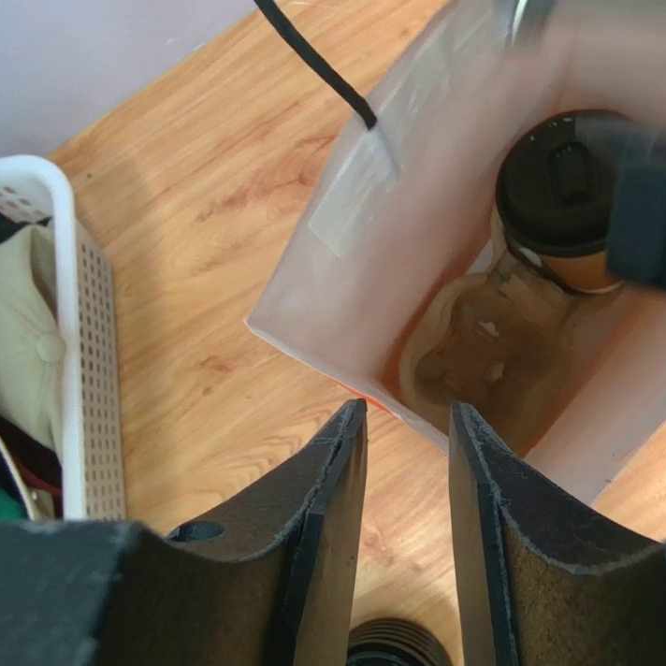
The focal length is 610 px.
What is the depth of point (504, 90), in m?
0.284
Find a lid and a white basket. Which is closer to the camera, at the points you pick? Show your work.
Lid: pixel (557, 179), depth ≈ 32.5 cm
White basket: pixel (21, 183), depth ≈ 39.8 cm
Compare the depths: 32.5 < 39.8
Closer: lid
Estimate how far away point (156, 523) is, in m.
0.454
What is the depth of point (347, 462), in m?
0.103
